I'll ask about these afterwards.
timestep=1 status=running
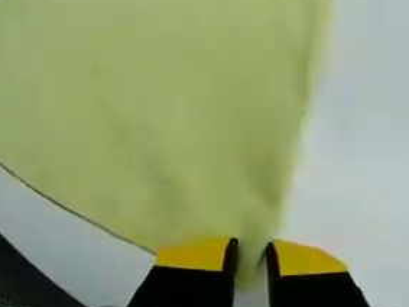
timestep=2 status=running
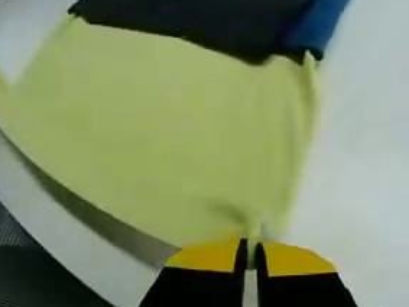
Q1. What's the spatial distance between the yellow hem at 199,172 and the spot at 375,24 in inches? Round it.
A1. 8

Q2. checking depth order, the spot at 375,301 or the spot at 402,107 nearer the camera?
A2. spot at 375,301

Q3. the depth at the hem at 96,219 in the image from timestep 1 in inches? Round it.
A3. 6

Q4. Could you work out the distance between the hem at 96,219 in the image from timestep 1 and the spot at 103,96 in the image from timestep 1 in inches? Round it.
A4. 3

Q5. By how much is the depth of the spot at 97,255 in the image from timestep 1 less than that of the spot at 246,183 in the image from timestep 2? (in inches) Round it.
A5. 3

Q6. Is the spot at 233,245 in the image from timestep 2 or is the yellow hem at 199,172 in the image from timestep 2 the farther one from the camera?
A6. yellow hem at 199,172 in the image from timestep 2

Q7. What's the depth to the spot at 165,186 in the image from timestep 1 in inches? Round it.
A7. 6

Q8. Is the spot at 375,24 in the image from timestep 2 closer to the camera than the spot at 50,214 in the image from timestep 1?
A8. No.

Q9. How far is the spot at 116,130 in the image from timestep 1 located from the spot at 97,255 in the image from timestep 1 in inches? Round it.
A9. 3

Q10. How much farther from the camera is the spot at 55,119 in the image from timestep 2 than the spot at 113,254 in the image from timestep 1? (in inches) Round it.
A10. 6

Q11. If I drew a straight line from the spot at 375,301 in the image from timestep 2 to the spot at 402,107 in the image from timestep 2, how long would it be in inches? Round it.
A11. 6

